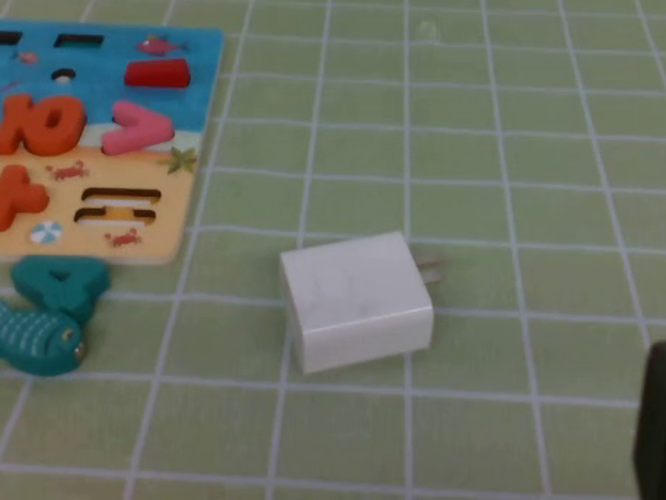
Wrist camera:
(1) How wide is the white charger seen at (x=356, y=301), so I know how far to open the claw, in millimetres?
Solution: Roughly 56 mm.
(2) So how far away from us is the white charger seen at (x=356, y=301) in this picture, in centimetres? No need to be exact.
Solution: Looks like 35 cm.
